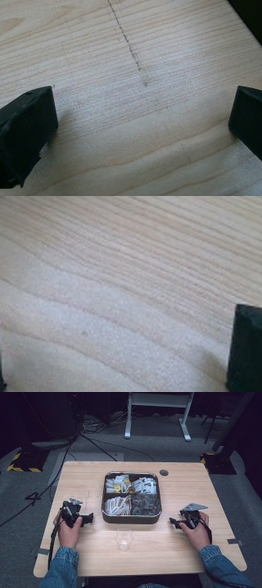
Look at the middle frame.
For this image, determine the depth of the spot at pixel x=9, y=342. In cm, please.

roughly 10.6 centimeters

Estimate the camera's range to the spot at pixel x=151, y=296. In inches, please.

roughly 4.7 inches

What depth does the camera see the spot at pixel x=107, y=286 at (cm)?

roughly 12.0 centimeters

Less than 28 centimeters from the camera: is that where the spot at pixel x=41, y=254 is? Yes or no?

yes

